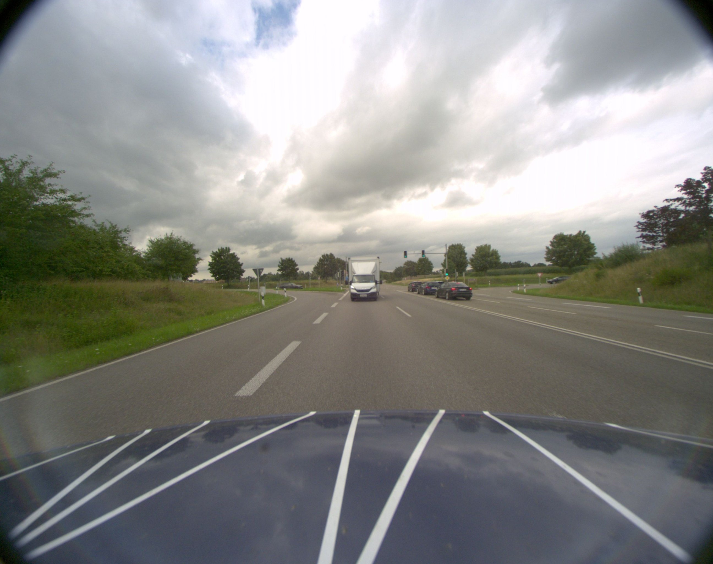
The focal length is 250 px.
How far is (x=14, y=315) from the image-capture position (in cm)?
844

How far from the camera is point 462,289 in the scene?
18.3 meters

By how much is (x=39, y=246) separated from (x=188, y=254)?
20.8 meters

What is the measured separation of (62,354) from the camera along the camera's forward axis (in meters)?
7.28

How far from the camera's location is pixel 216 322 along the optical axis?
38.3 ft

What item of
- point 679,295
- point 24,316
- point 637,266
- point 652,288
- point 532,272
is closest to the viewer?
point 24,316

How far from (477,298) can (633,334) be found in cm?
1518

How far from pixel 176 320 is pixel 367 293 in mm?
12061

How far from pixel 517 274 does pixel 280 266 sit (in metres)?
66.6

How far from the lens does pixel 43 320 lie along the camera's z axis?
8.84 metres

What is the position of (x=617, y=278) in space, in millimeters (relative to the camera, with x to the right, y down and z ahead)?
(23046, -570, 22229)

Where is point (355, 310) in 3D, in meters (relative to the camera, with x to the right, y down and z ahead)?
(-0.14, 1.44, 14.31)

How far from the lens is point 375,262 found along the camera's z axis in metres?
21.6

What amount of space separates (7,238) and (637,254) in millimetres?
42584

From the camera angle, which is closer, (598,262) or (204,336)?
(204,336)

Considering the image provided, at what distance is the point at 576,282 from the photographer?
92.0 ft

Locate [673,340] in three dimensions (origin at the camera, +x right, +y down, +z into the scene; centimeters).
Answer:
(826, 146, 655)

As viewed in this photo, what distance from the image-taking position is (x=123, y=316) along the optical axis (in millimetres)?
10095

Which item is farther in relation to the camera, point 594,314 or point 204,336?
point 594,314

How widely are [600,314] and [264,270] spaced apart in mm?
19128

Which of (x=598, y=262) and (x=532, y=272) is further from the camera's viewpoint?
(x=532, y=272)

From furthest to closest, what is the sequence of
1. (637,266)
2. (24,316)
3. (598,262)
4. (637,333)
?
(598,262) > (637,266) > (24,316) > (637,333)

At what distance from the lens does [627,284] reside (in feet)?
65.8
